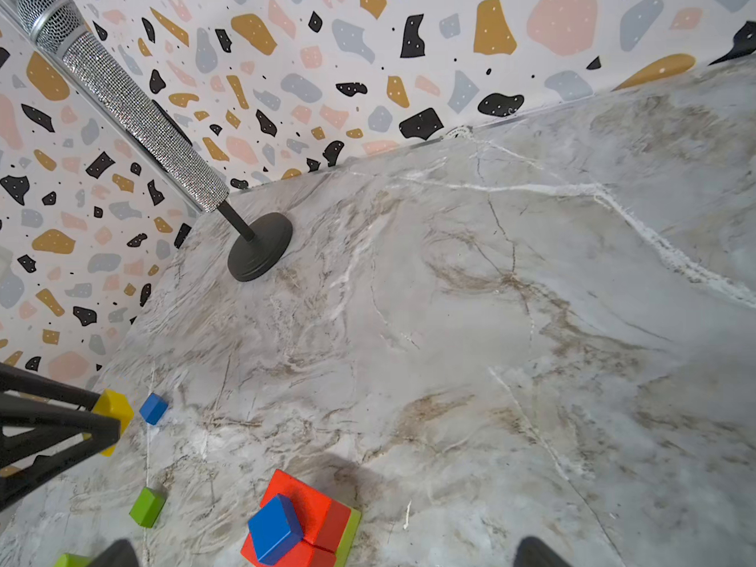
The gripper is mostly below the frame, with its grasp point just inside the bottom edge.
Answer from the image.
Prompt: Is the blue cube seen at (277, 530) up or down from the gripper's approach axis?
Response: Down

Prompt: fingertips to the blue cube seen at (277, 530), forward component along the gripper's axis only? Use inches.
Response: About 4.4 inches

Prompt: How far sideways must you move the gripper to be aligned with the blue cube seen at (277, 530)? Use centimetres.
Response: Left by 3.0 centimetres

